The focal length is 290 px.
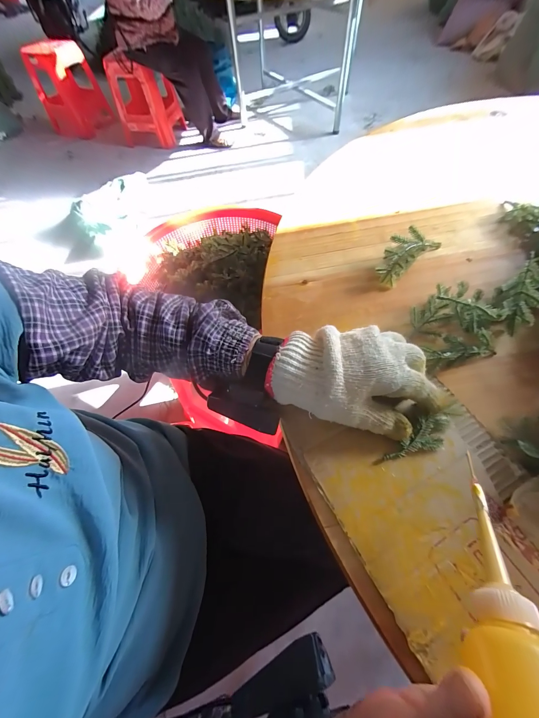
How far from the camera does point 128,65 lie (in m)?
1.626

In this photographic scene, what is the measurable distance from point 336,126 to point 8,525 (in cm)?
289.8

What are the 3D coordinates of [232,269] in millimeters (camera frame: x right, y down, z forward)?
(-72, -174, 559)

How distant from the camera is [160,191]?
68.29 inches

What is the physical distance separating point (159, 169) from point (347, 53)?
4.837ft

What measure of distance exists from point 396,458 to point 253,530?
214 mm

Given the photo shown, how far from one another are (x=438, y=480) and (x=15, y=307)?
1.230 ft

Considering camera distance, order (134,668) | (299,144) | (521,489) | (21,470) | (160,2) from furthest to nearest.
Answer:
(299,144) → (160,2) → (134,668) → (521,489) → (21,470)

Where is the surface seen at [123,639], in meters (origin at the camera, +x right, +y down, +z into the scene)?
(-0.135, 0.261, 0.265)

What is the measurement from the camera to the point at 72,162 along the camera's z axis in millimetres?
2053

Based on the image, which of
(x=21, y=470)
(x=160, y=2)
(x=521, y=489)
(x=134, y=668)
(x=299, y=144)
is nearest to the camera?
(x=21, y=470)

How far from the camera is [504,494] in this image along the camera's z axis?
9.85 inches

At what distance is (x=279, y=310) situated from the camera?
37.4 centimetres

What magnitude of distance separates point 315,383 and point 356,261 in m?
0.244

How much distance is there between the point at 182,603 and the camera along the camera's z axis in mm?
312

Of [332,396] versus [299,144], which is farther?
[299,144]

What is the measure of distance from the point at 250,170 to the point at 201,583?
201.4 centimetres

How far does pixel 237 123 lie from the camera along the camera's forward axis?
2.008 metres

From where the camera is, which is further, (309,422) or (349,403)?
(309,422)

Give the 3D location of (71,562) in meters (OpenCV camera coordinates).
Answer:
(-0.151, 0.155, 0.218)

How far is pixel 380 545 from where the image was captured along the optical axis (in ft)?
0.777

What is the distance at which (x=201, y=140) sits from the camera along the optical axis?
1.981 meters

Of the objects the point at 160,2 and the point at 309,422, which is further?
the point at 160,2
